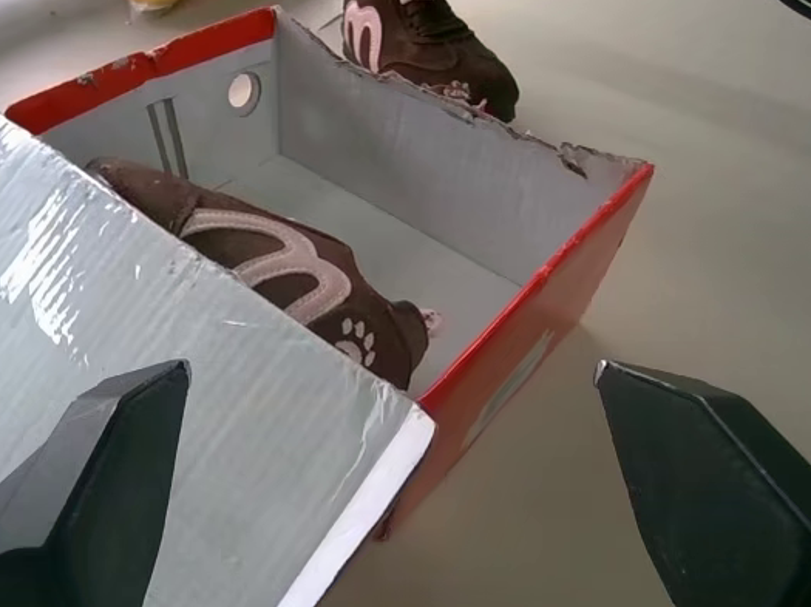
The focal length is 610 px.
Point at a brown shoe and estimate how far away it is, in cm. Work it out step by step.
Location: (298, 266)
Endpoints: (160, 171), (423, 353)
Size in the image = √((423 - 160)² + (353 - 171)²) = 320 px
Real size ≈ 9.8 cm
Distance from the camera = focal length · real size / size in the image = 610 · 9.8 / 320 = 18.7 cm
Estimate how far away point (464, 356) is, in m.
0.134
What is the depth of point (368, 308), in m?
0.171
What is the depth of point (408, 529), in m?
0.172
